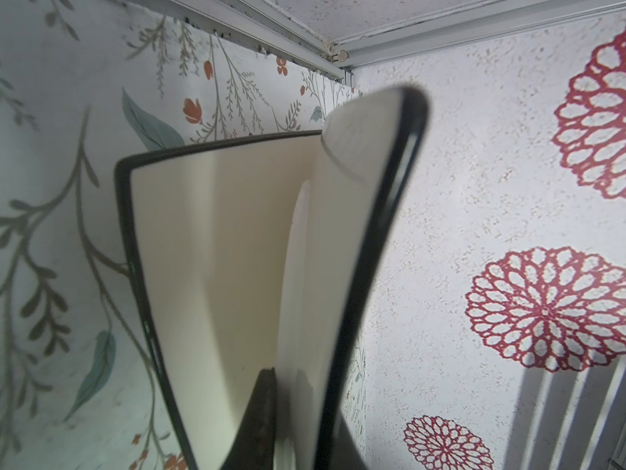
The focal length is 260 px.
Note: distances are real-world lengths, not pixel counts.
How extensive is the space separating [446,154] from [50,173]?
46.2 cm

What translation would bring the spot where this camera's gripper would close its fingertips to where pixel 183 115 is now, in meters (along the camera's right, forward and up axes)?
(-0.054, 0.027, 0.104)

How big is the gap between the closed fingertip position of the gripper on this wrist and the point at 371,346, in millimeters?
552

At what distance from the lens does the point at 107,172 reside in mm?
92

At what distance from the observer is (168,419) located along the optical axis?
0.123 meters

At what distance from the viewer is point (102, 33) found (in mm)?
88

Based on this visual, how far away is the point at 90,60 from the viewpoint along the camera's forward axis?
85mm

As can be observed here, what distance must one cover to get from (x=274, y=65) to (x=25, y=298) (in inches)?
7.22

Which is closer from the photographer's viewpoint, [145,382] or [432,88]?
[145,382]

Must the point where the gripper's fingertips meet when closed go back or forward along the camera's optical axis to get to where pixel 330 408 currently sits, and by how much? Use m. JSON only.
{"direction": "back", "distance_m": 0.032}

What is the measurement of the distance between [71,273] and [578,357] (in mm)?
637

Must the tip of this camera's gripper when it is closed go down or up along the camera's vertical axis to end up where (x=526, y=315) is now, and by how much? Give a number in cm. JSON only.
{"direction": "down", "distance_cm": 7.2}

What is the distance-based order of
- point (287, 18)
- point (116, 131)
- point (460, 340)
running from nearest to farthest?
point (116, 131) < point (287, 18) < point (460, 340)

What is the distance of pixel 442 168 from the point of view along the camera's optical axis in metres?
0.433

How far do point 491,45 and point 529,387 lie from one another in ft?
1.707

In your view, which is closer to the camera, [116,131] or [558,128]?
[116,131]

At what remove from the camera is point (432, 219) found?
0.464m

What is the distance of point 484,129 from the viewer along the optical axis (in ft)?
1.305

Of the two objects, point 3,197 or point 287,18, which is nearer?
point 3,197

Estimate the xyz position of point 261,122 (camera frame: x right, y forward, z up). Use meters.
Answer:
(-0.036, 0.177, 0.072)

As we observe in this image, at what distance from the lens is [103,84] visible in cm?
8.9

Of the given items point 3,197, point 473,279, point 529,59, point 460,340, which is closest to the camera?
point 3,197

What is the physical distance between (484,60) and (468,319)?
38.6cm

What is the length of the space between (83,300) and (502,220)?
0.503 m

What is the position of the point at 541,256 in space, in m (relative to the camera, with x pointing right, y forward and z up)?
(0.339, 0.423, -0.030)

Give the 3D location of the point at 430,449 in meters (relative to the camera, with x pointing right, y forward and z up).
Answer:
(0.264, 0.625, -0.456)

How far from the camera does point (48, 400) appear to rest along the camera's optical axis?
80 mm
